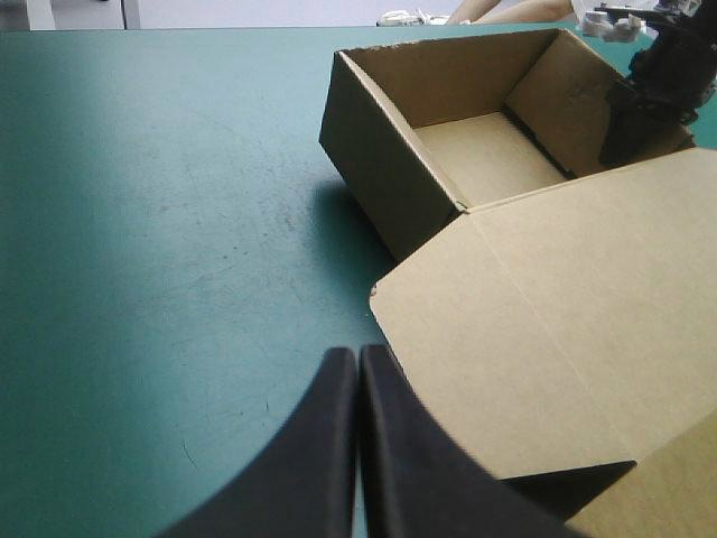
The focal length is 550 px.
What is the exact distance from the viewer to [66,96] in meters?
0.58

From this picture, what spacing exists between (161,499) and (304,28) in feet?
2.10

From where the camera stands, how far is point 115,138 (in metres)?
0.54

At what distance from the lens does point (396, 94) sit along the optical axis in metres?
0.56

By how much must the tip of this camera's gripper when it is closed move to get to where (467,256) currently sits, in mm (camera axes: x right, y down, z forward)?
(69, -22, 226)

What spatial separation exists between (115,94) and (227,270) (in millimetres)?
283

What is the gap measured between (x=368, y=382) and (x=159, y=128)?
0.53 m

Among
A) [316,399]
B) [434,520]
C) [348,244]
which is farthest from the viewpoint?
[348,244]

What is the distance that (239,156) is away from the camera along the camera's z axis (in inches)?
21.72

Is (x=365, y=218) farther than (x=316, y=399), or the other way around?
(x=365, y=218)

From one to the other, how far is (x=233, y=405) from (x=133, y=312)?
4.18 inches

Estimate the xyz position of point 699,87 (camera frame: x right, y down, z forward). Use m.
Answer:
(0.287, -0.128, 0.465)

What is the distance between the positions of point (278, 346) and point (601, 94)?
40.6cm

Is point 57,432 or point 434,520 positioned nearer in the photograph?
point 434,520

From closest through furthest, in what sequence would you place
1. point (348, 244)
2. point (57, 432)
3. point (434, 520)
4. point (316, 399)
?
point (434, 520) → point (316, 399) → point (57, 432) → point (348, 244)

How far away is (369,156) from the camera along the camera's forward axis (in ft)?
1.50

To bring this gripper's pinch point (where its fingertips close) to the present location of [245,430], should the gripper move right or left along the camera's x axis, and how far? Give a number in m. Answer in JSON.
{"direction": "left", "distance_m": 0.069}

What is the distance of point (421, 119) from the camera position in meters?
0.60

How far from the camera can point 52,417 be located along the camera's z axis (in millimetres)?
340

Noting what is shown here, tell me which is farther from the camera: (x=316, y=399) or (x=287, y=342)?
(x=287, y=342)

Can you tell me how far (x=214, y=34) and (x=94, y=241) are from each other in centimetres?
39.1

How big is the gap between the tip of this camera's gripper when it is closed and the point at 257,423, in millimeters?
257

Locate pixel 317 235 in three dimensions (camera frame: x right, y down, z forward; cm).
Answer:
(-3.2, -0.5, 48.5)

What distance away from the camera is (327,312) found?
426mm

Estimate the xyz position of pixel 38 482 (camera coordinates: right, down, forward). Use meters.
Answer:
(-0.176, 0.135, 0.312)

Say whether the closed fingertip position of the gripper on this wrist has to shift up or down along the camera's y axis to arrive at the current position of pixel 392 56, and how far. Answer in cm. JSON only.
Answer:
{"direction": "up", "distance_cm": 20.3}

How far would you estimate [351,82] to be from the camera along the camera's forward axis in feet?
1.49
